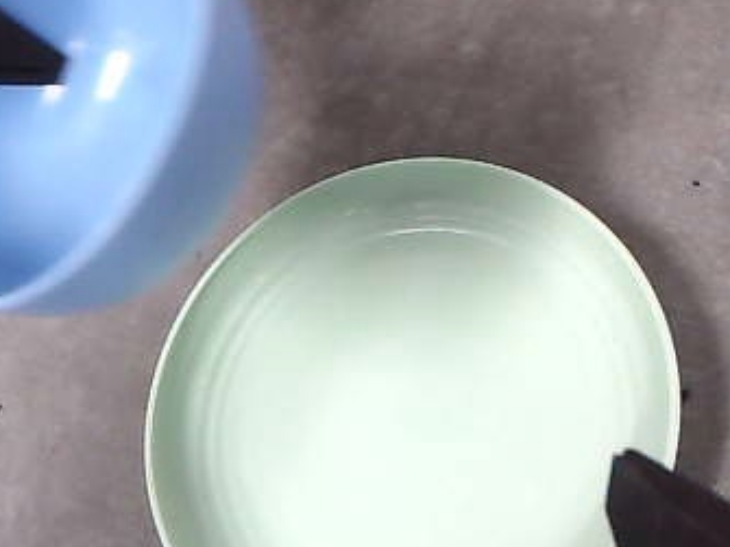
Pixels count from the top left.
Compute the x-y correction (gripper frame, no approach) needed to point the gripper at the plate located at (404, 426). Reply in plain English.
You'd move 5.9 cm to the right and 12.3 cm down.
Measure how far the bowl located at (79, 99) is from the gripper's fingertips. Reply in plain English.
27.5 cm, roughly.
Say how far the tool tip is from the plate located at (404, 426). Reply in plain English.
approx 25.3 cm
